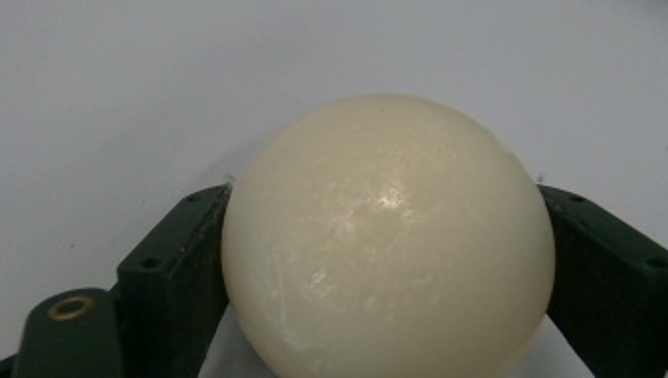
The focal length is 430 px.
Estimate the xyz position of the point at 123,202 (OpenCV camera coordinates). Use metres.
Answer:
(-0.057, 0.004, 0.116)

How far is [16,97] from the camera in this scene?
0.426 feet

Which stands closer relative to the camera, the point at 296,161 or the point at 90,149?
the point at 296,161

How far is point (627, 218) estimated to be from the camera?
0.396ft

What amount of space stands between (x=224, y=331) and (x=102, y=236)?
4.7 cm

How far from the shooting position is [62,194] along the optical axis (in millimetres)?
117

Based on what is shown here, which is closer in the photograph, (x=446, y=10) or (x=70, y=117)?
(x=70, y=117)

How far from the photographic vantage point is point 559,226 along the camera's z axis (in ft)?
0.275

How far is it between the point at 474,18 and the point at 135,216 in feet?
0.424

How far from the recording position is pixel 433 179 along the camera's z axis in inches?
2.86

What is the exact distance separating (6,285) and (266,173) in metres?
0.078

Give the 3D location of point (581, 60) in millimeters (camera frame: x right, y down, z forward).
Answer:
(85, -44, 146)

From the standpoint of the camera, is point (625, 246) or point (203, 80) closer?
point (625, 246)

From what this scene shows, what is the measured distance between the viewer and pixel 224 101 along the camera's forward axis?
0.434 ft

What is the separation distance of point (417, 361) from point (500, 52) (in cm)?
11.8

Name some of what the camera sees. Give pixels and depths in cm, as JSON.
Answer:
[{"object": "cream-white ball", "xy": [387, 256], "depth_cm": 6.7}]

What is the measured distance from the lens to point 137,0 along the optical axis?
150mm

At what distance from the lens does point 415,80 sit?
0.456 ft
